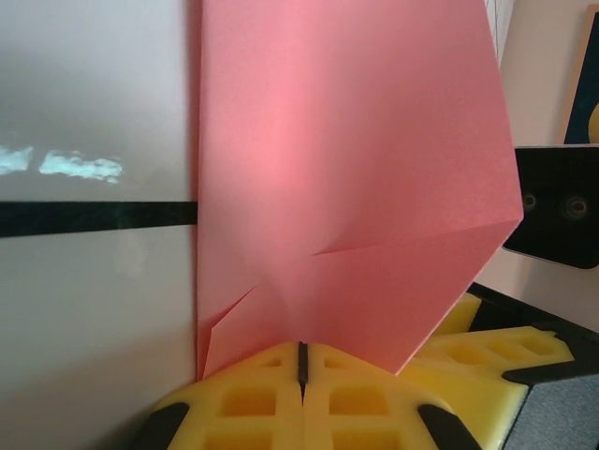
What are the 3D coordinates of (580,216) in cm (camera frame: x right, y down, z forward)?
(9.8, -0.4, 12.7)

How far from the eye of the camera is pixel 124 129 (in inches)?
1.96

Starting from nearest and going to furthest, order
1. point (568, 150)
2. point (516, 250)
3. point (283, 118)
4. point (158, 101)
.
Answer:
point (158, 101) → point (283, 118) → point (568, 150) → point (516, 250)

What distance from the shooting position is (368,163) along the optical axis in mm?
89

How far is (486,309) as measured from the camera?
136mm

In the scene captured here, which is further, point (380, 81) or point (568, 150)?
point (568, 150)

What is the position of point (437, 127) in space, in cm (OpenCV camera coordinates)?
(3.4, -2.4, 8.9)

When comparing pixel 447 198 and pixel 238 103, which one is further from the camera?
pixel 447 198

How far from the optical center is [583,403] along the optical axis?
0.288ft

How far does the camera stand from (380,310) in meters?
0.090

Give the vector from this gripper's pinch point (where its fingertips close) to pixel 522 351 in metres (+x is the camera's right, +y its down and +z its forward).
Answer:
(0.058, -0.002, 0.003)

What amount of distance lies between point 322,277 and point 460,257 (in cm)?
3.3

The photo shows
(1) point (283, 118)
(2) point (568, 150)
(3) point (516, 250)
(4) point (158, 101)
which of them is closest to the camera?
(4) point (158, 101)

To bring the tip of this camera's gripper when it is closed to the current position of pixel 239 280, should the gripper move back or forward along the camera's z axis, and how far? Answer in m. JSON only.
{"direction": "back", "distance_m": 0.017}

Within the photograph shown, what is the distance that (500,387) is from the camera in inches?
3.17

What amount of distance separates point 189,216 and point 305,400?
38mm

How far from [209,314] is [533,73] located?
26.69 inches

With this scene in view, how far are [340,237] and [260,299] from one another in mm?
24

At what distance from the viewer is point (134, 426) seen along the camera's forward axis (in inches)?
2.44

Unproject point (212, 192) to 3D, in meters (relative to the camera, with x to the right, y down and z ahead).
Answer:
(-0.015, -0.006, 0.066)

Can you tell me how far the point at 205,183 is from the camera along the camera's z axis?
0.212 feet

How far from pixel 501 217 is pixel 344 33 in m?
0.056

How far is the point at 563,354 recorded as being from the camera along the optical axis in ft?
0.317

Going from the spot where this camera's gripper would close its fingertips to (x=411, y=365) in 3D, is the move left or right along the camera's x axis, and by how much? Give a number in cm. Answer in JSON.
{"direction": "right", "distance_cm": 2.6}

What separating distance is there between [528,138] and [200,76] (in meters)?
0.653

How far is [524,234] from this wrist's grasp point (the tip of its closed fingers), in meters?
0.107

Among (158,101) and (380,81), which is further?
(380,81)
